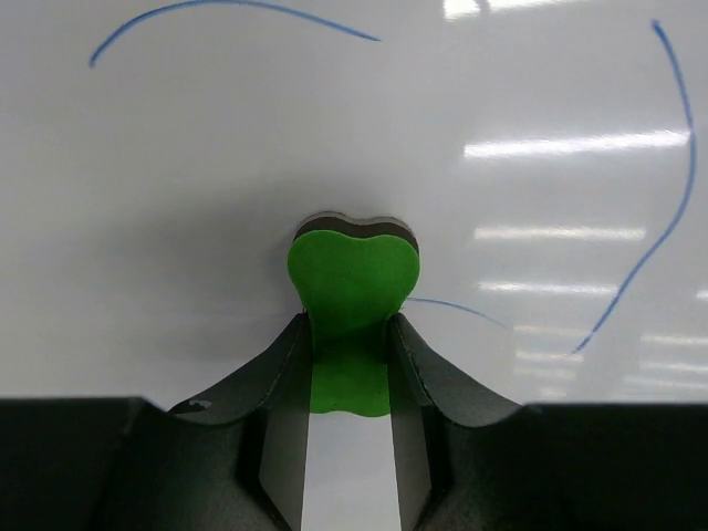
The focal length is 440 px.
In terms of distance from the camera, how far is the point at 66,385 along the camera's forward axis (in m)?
0.163

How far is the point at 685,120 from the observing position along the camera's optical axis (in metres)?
0.116

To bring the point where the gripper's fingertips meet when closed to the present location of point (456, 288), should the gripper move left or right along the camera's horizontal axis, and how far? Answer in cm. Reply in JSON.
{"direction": "right", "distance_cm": 3.4}

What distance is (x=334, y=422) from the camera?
17.3cm

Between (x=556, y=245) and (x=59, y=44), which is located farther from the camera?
(x=556, y=245)

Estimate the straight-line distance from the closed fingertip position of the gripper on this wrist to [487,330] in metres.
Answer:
0.047

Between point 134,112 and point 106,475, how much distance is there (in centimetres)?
11.0

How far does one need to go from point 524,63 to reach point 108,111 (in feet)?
0.361

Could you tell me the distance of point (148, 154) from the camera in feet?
0.398

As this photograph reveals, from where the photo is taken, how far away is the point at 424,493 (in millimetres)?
70

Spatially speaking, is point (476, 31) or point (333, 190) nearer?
point (476, 31)

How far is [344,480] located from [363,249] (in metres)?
0.119

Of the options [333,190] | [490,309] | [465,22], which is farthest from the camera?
[490,309]

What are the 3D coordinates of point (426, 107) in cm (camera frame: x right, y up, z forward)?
(1.9, 4.4, 11.5)

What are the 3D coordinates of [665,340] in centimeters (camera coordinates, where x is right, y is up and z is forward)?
(10.8, -2.4, 15.0)

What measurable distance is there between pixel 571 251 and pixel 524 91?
2.07 inches

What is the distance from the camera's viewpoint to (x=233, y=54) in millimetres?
109

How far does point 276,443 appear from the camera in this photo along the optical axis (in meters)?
0.074

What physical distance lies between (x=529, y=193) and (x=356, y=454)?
12.5 centimetres

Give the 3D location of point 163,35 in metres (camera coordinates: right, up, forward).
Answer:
(-0.048, 0.059, 0.107)

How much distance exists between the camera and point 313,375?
0.140m

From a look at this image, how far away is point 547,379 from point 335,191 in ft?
0.348

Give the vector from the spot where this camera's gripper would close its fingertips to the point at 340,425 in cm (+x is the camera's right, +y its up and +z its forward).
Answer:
(-0.5, -4.4, 2.4)

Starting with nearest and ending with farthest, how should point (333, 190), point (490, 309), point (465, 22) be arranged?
1. point (465, 22)
2. point (333, 190)
3. point (490, 309)

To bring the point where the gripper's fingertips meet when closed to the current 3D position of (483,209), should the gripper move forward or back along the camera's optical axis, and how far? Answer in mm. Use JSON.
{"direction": "back", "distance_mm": 20}

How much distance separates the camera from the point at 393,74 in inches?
4.38
